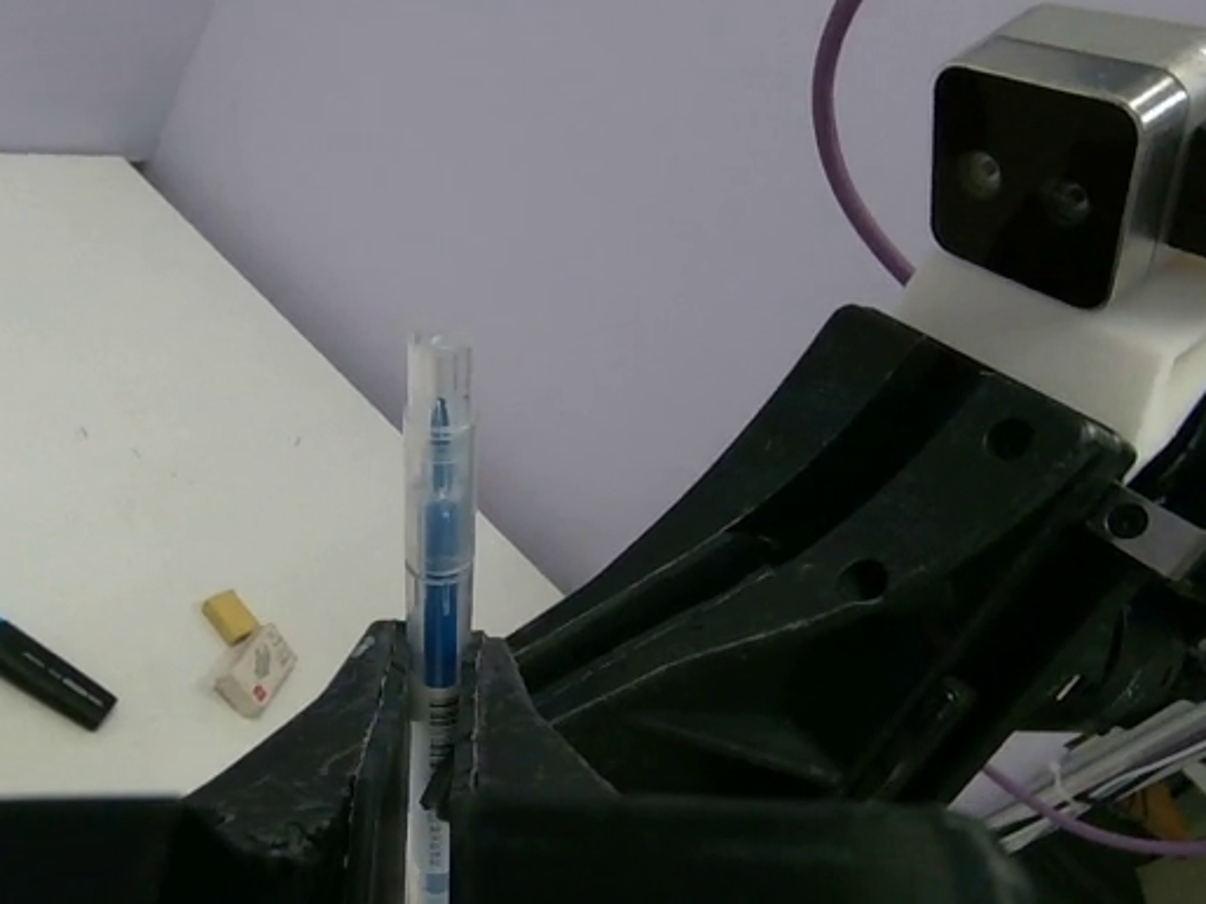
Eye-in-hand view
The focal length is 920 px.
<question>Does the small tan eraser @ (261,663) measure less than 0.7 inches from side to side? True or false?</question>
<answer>false</answer>
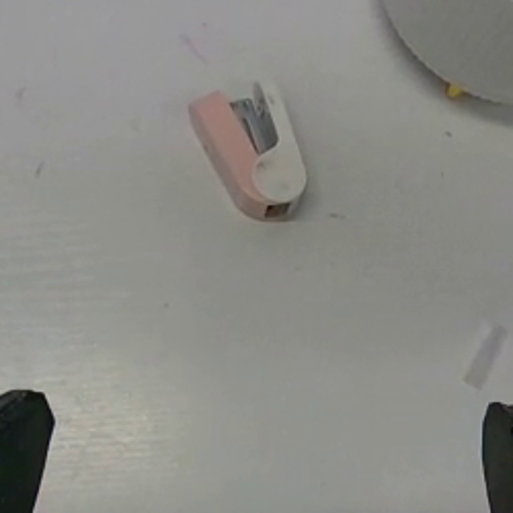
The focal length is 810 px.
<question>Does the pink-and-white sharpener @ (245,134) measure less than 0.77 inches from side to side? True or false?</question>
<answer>false</answer>
